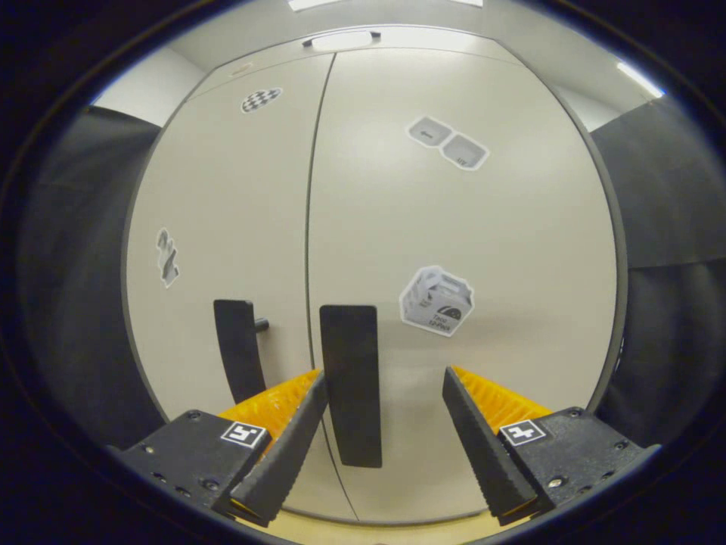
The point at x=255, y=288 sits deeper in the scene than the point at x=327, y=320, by 4.7 cm.
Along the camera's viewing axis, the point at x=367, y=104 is 16.5 cm out.
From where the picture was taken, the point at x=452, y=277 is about 15.4 cm away.
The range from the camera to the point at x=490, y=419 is 7.5 cm.
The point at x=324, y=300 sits 16.4 cm from the camera.
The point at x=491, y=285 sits 15.0 cm from the camera.
